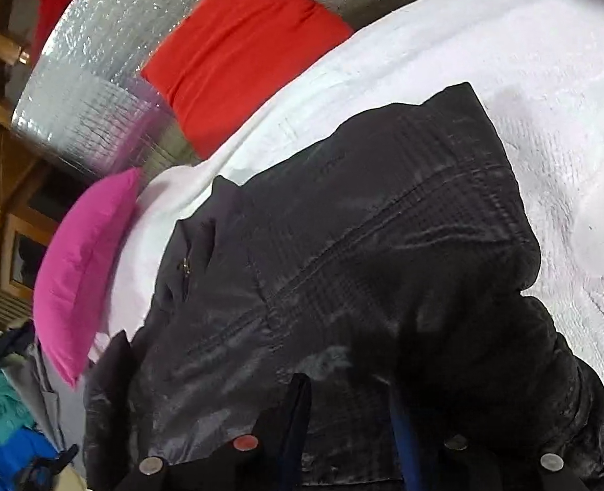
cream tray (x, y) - Not in the image
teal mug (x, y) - Not found
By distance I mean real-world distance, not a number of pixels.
the point at (580, 411) to the point at (464, 449) straight line - 4.5cm
closer one (the point at (180, 343), the point at (107, 193)) - The point at (180, 343)
